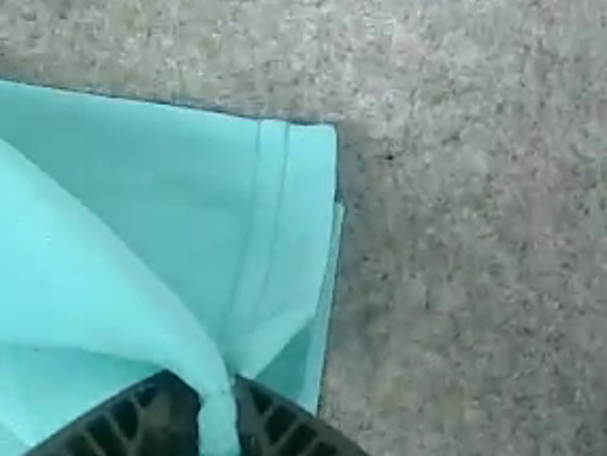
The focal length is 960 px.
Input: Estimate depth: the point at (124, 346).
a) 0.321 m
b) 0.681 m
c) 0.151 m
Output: c) 0.151 m
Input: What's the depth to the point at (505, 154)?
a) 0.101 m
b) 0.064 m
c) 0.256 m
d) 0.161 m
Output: c) 0.256 m
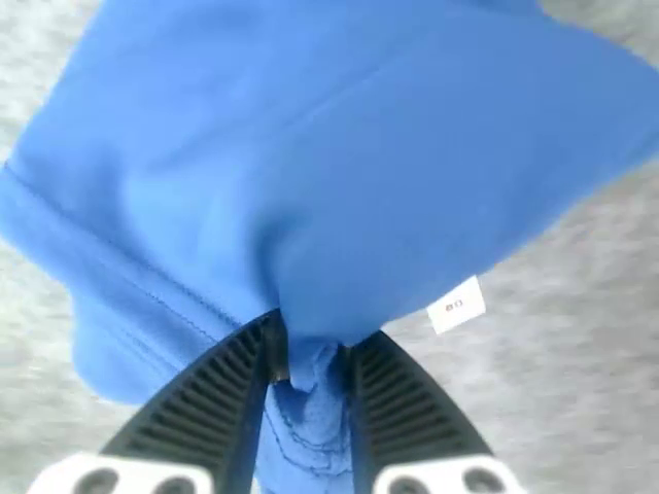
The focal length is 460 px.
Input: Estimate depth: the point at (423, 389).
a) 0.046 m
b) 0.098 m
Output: b) 0.098 m
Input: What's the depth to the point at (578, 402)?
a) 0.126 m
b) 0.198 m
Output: b) 0.198 m
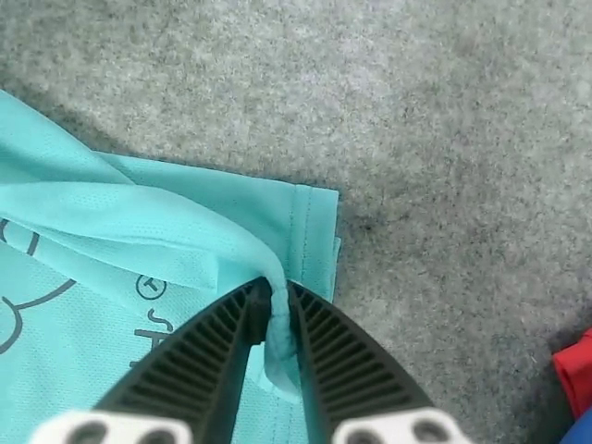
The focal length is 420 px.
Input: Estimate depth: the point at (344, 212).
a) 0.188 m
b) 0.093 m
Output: a) 0.188 m
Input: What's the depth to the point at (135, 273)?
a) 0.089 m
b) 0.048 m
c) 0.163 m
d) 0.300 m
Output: c) 0.163 m
